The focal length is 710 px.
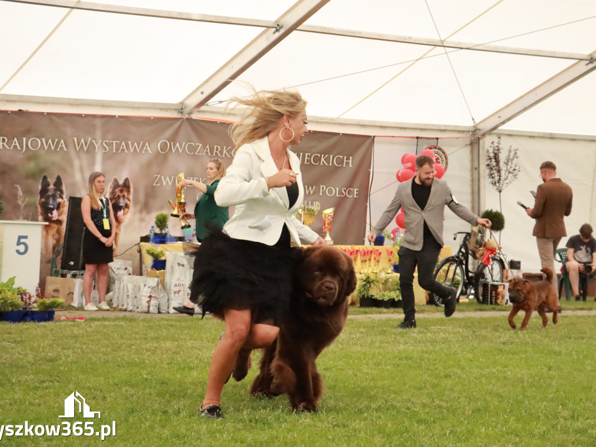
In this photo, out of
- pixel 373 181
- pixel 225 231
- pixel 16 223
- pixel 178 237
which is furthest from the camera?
pixel 373 181

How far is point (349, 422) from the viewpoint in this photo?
3760mm

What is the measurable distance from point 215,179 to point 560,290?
907 cm

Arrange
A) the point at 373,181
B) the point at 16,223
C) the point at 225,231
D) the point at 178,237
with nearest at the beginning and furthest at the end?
the point at 225,231 → the point at 16,223 → the point at 178,237 → the point at 373,181

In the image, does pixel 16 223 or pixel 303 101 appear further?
pixel 16 223

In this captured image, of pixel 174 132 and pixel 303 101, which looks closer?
pixel 303 101

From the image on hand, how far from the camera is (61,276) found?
12.2 metres

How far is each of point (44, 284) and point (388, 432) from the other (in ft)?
32.3

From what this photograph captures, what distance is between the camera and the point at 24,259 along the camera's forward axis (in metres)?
9.45

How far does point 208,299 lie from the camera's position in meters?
3.80

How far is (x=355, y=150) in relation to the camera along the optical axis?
14.4 meters

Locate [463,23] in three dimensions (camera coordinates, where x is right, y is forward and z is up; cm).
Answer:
(261, 1111, 315)

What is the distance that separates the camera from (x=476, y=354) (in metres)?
6.30

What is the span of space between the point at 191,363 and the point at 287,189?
7.41 feet

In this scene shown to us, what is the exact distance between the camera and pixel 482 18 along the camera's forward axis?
10962mm

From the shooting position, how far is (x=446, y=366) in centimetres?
564

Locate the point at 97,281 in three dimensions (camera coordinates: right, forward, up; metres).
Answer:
(-3.21, 11.36, -0.93)

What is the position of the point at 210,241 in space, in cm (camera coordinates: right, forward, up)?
(-49, 391, -10)

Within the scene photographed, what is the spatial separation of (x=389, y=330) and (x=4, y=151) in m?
7.75

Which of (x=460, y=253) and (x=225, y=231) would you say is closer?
(x=225, y=231)

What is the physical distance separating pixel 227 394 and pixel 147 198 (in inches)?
349

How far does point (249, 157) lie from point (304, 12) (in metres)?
6.45

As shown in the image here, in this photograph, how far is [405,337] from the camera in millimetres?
7454
